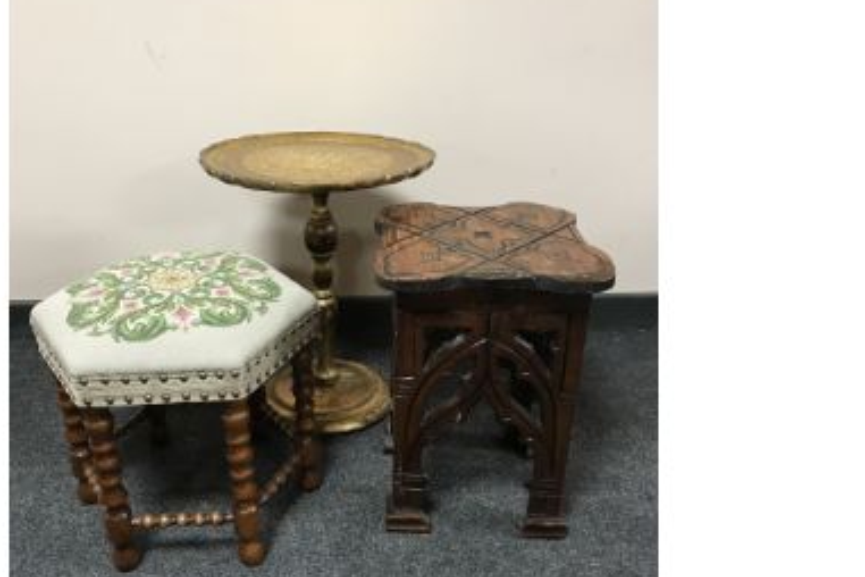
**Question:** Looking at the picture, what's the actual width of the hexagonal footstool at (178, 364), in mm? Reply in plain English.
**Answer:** The estimated width of the hexagonal footstool at (178, 364) is 387 millimeters.

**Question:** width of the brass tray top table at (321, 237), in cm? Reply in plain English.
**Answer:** From the image, the width of the brass tray top table at (321, 237) is estimated at 39.4 centimeters.

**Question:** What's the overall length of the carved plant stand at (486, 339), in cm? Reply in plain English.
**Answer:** In the real world, the longest dimension of the carved plant stand at (486, 339) is about 48.0 centimeters.

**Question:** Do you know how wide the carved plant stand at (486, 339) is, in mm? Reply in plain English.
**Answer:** For the carved plant stand at (486, 339), the width is 277 millimeters.

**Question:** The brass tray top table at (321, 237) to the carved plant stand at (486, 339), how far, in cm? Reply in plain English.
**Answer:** Going straight from the brass tray top table at (321, 237) to the carved plant stand at (486, 339) covers 44.2 centimeters.

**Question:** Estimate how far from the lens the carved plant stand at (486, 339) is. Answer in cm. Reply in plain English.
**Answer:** Relative to the camera, the carved plant stand at (486, 339) sits at a depth of 147.9 centimeters.

